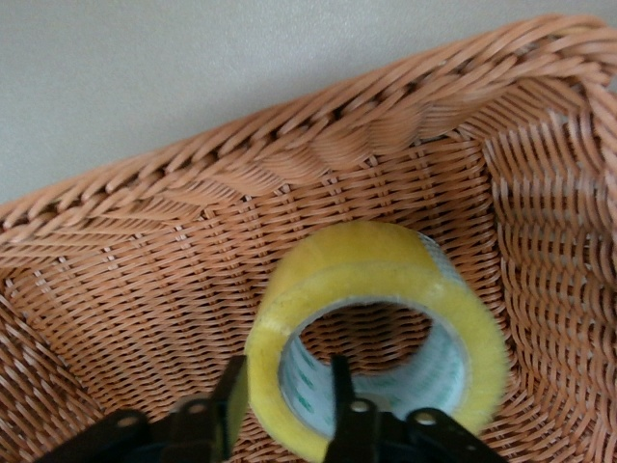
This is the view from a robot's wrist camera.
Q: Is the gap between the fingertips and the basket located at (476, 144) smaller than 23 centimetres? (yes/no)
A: Yes.
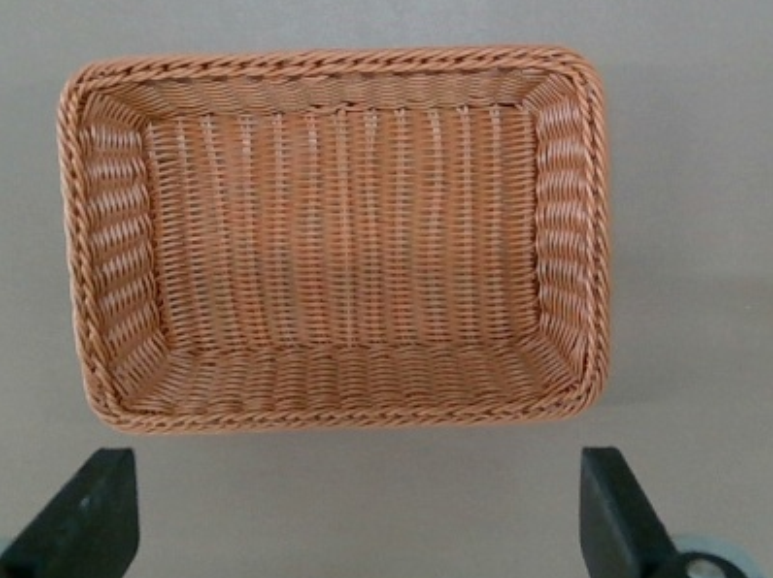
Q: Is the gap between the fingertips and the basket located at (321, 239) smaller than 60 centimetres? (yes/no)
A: Yes.
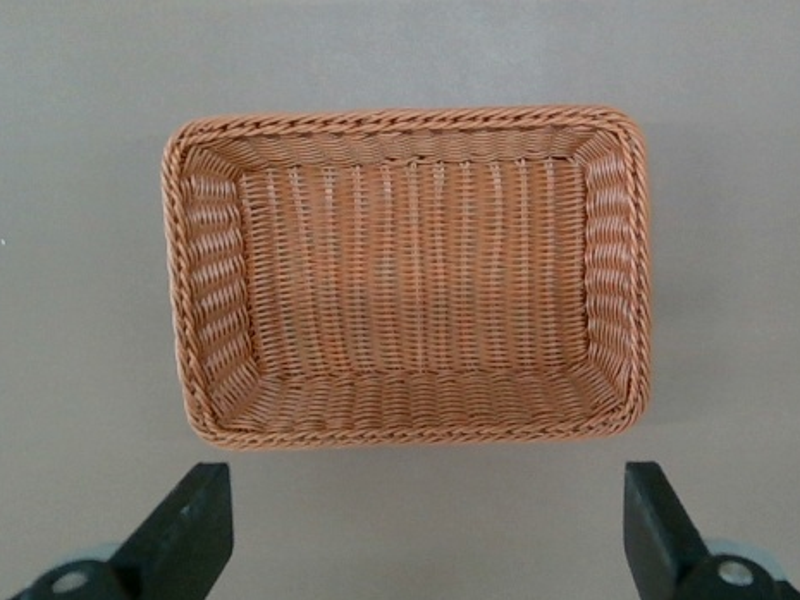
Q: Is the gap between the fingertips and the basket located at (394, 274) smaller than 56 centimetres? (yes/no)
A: Yes.
